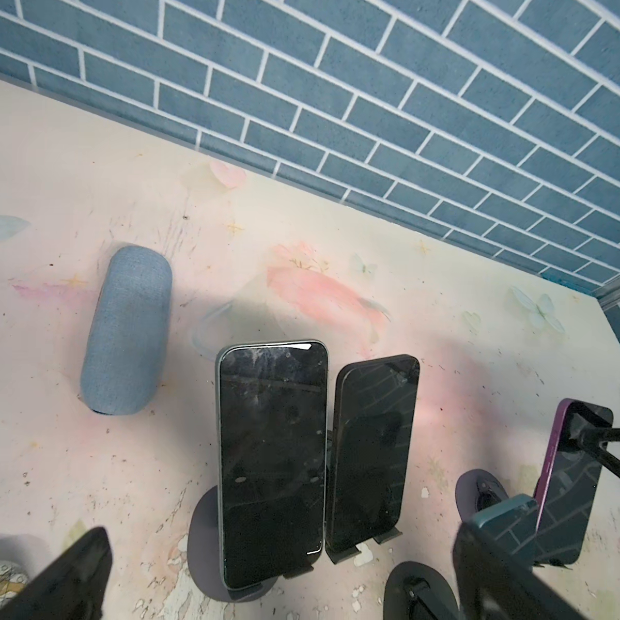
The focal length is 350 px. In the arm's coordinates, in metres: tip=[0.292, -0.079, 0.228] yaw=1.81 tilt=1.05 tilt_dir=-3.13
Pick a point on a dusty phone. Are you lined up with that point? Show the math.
Dusty phone: pixel (268, 471)
Where the gripper would land if lowered vertically: (170, 559)
Gap right in the picture ≈ 0.039 m
Gap up in the picture ≈ 0.041 m
Picture right, in the arm's axes = (cos(yaw), sin(yaw)) = (cos(1.81), sin(1.81)) = (-0.237, 0.972)
Picture up, in the arm's axes = (-sin(yaw), cos(yaw)) = (-0.972, -0.237)
Move = gap right × picture right + gap up × picture up = 0.039 × (-0.237, 0.972) + 0.041 × (-0.972, -0.237) = (-0.049, 0.028) m
Goal = tip + move = (0.292, -0.079) + (-0.049, 0.028) = (0.243, -0.051) m
Distance to move = √((-0.049)² + 0.028²) = 0.056 m
Lined up (within 0.02 m)? 0.056 ≥ 0.02, so no
